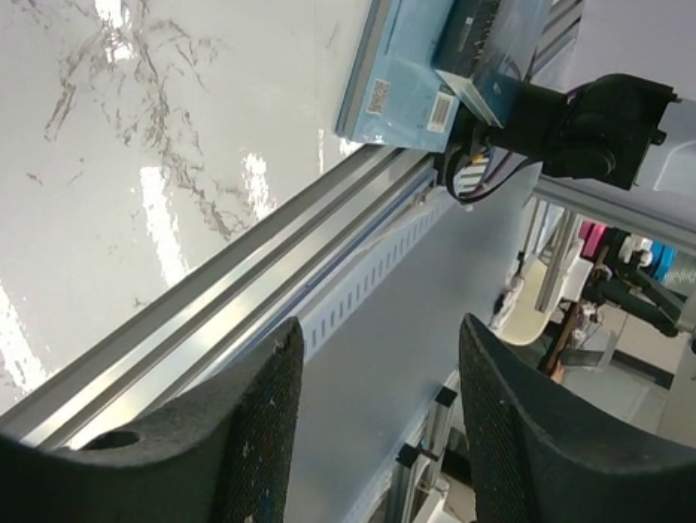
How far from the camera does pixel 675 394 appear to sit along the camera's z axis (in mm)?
1023

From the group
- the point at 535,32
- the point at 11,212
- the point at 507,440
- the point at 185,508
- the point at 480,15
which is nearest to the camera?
the point at 185,508

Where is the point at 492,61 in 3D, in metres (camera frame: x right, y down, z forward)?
(0.097, -0.133, 0.380)

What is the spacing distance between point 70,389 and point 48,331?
0.106 feet

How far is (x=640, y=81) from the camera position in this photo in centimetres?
44.7

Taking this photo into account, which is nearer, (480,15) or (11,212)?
(11,212)

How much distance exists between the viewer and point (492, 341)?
116 mm

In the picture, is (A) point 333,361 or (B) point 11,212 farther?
(A) point 333,361

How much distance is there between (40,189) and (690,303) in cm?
105.1

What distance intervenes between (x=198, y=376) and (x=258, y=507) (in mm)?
227

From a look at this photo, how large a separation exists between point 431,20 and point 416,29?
0.017m

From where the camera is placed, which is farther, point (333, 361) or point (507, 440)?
point (333, 361)

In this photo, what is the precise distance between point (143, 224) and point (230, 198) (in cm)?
4.9

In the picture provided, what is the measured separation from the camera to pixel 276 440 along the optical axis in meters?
0.108

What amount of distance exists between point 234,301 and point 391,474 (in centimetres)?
56.4

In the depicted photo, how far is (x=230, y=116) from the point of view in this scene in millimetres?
252

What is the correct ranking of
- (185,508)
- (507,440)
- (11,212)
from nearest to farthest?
(185,508) → (507,440) → (11,212)

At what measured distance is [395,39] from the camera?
0.322m

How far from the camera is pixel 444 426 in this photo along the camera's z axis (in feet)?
2.890

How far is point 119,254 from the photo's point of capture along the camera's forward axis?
0.760ft

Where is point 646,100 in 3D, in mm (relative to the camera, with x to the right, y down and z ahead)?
(235, -127, 442)

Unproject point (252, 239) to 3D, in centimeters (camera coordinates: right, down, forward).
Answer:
(-4.8, -1.2, 30.3)

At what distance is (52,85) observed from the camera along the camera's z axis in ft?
0.592
